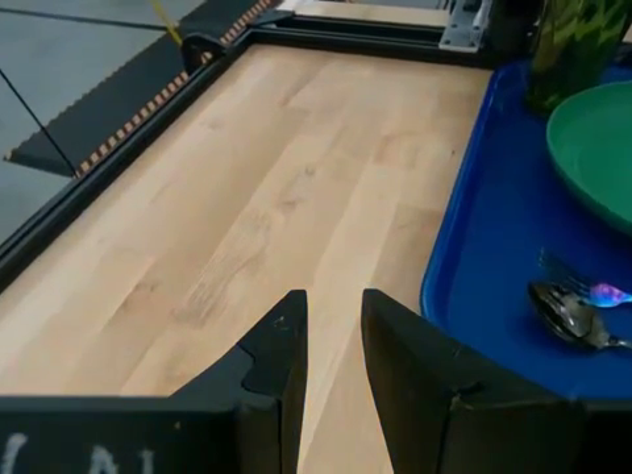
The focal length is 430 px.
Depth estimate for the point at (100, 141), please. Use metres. About 2.018 metres
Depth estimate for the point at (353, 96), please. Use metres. About 0.545 metres
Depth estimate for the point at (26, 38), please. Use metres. About 2.923 metres
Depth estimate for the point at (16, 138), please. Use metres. About 2.089 metres
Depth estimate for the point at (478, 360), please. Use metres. About 0.070 metres
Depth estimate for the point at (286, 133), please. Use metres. About 0.500 metres
